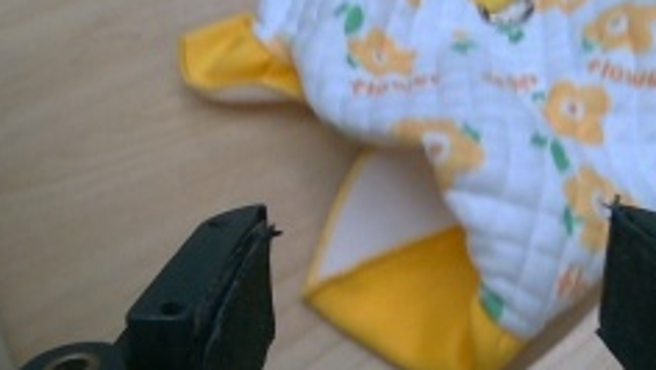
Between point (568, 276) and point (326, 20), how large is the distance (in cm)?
13.4

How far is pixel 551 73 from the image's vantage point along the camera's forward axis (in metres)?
0.217

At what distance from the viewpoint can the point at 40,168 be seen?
0.792 feet

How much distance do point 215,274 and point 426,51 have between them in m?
0.168

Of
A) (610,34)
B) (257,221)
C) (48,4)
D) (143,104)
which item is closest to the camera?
(257,221)

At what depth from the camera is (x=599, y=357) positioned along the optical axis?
0.171m

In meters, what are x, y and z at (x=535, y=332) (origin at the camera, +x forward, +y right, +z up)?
(0.162, 0.058, -0.041)

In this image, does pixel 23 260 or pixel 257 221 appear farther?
pixel 23 260

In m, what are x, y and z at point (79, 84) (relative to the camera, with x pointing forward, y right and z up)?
(0.270, -0.106, 0.043)

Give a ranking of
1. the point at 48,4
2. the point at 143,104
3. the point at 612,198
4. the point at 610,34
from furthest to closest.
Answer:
the point at 48,4
the point at 143,104
the point at 610,34
the point at 612,198

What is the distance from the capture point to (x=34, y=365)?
69 millimetres

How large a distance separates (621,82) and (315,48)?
0.362ft

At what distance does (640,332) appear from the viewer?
8.7cm

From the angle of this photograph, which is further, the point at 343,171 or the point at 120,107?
the point at 120,107

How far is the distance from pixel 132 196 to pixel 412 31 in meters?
0.123

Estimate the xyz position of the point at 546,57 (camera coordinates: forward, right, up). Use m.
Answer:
(0.225, 0.083, 0.048)

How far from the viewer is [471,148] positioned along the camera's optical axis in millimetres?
169

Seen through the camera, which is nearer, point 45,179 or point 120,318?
point 120,318

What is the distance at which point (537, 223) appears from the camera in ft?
0.530

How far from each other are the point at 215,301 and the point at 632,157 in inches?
6.52

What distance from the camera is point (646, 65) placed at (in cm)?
20.5

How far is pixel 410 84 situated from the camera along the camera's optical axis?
0.682 feet

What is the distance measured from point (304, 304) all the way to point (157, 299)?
12.1cm
